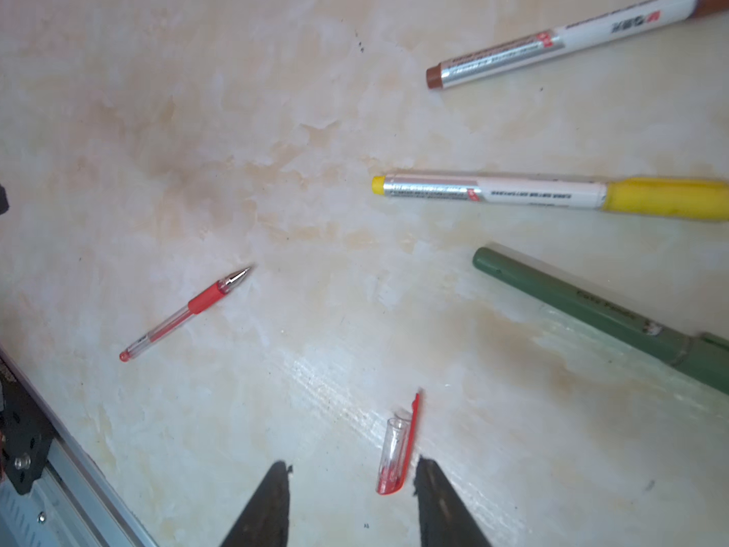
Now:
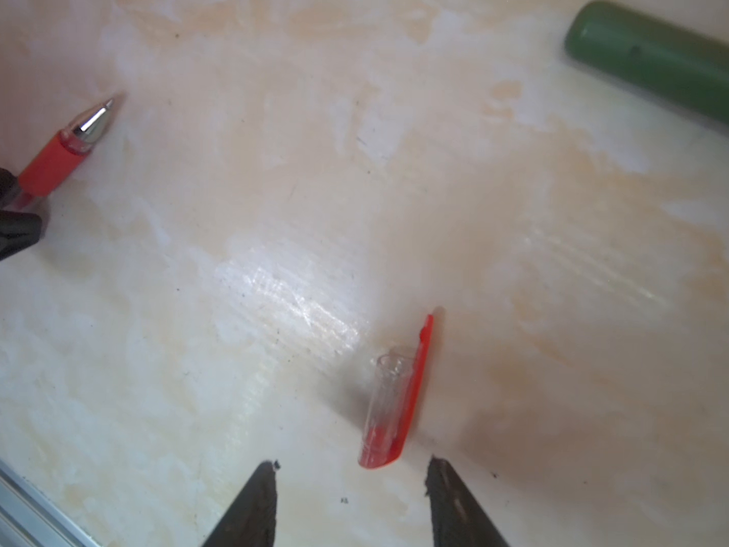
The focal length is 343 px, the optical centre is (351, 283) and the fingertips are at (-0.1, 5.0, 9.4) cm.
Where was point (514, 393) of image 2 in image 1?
[469, 444]
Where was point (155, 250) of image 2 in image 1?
[259, 348]
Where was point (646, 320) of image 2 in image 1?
[534, 401]
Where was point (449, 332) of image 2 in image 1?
[428, 404]
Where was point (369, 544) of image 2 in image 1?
out of view
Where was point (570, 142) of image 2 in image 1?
[482, 305]
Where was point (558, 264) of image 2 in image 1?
[485, 367]
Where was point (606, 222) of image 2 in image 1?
[504, 345]
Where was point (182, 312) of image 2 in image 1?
[270, 387]
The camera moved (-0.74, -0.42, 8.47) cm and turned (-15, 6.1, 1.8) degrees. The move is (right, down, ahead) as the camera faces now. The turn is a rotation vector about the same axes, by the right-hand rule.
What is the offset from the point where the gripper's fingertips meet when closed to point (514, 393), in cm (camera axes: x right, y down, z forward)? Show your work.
Same point in image 1: (469, 444)
Lens distortion: small
With the camera's turn undone = (469, 444) rotated by (15, -6.1, -1.8) degrees = (425, 339)
Disparity in x = 425 - 514 = -89 px
Pixels from centre = 425 - 351 = 74 px
Depth = (focal length * move right - pixels from centre * move ahead) / disparity = (343 * (-0.74) - 74 * 8.47) / (-89) = (-253.82 - 626.78) / (-89) = -880.6 / (-89) = 9.9 cm
Right of the camera ~ 4.7 cm
Down from the camera ~ 3.0 cm
From the fingertips = (right, down, depth) - fingertips = (4.7, 3.0, 9.9) - (-0.1, 5.0, 9.4) = (4.8, -2.0, 0.5) cm
Would closing now pinch that exact spot? maybe
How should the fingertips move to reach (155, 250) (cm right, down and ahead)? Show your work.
Same point in image 1: (259, 348)
Lens distortion: small
With the camera's turn undone = (259, 348) rotated by (15, -6.1, -1.8) degrees = (221, 261)
Disparity in x = 221 - 155 = 66 px
Pixels from centre = 221 - 351 = -130 px
Depth = (focal length * move right - pixels from centre * move ahead) / disparity = (343 * (-0.74) - (-130) * 8.47) / 66 = (-253.82 - (-1101.1)) / 66 = 847.28 / 66 = 12.8 cm
Right of the camera = (x - centre x) * depth / focal length = (155 - 351) * 12.8 / 343 = -7.3 cm
Down from the camera = (y - centre y) * depth / focal length = (250 - 283) * 12.8 / 343 = -1.2 cm
From the fingertips = (right, down, depth) - fingertips = (-7.3, -1.2, 12.8) - (-0.1, 5.0, 9.4) = (-7.2, -6.2, 3.4) cm
Would closing now pinch that exact spot? no
